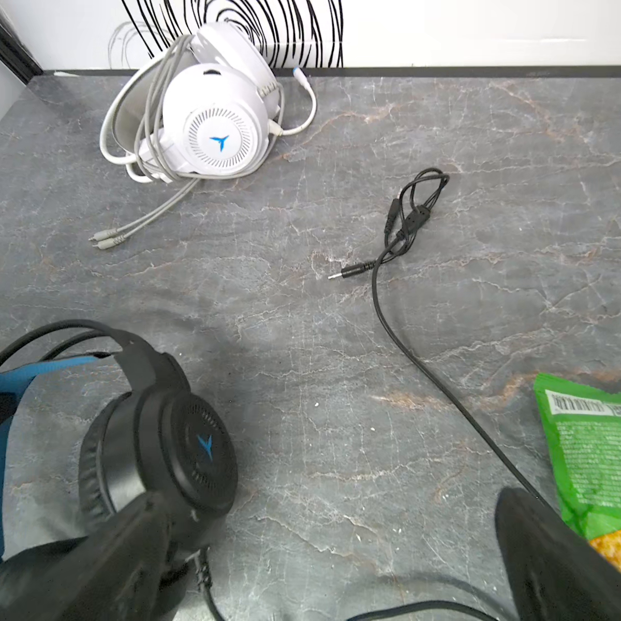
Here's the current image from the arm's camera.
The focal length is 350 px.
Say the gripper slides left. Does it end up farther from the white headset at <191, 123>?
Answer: No
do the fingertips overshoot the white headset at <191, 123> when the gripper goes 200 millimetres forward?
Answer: No
